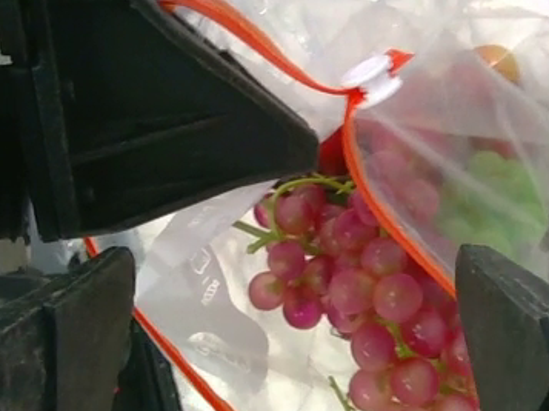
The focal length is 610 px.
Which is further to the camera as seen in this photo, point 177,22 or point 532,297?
point 177,22

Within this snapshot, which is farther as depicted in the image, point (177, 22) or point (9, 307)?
point (177, 22)

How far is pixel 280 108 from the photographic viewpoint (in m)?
0.181

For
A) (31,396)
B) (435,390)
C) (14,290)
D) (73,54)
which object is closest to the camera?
(31,396)

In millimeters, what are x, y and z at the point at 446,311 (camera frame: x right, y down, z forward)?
(65, 40, 224)

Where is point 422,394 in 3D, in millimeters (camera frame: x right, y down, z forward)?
(52, 67, 213)

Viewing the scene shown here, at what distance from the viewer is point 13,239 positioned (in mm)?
142

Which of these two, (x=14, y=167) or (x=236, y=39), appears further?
(x=236, y=39)

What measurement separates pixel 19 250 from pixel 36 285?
1.025 feet

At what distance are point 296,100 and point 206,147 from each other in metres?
0.034

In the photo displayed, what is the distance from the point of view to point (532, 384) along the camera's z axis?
96mm

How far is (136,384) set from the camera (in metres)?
0.493

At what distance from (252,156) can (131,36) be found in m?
0.052

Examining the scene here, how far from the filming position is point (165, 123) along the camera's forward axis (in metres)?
0.168

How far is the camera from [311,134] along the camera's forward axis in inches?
7.52

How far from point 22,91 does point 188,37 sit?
0.042 m

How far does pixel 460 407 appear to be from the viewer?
0.220 m

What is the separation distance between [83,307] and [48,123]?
0.048m

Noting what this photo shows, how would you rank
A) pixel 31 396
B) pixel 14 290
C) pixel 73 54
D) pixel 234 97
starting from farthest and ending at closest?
pixel 14 290 → pixel 234 97 → pixel 73 54 → pixel 31 396

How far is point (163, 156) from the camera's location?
0.173 meters

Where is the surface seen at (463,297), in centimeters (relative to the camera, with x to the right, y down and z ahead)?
(4.5, 2.2, 14.1)

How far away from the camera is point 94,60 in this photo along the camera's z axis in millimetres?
151

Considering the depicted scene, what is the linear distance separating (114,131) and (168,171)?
0.068 feet
